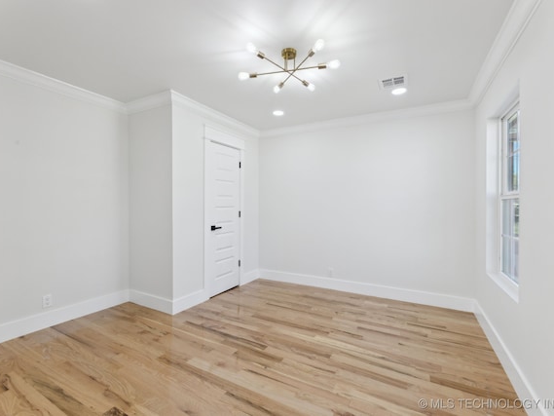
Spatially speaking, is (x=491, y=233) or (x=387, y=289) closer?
(x=491, y=233)

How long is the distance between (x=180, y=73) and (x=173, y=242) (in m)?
1.91

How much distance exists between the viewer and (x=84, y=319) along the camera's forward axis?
3.16 m

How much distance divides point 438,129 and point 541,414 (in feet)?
10.1

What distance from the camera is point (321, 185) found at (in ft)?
14.3

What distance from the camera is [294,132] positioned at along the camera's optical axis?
4.58 m

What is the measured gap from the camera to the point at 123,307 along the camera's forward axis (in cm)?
354

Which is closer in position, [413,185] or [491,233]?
[491,233]

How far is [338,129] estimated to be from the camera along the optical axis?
420 centimetres

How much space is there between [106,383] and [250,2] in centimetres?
293

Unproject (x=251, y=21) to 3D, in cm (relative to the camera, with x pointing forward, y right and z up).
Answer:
(200, -19, 138)

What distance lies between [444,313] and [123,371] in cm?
349

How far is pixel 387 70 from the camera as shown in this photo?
8.71 feet

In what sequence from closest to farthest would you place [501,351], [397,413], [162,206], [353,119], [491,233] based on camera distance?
[397,413] < [501,351] < [491,233] < [162,206] < [353,119]

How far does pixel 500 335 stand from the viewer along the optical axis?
2.23m

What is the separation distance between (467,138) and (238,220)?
345cm

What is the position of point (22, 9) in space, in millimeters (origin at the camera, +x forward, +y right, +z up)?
(1901, -1760, 1378)

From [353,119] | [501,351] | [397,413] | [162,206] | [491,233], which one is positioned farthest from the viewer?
[353,119]

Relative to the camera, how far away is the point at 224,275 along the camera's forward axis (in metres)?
4.15

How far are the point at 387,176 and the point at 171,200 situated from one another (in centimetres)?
297

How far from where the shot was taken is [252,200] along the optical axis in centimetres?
481

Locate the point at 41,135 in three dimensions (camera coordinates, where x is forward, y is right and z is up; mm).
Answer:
(2933, -2522, 773)

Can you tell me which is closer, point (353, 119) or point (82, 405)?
point (82, 405)
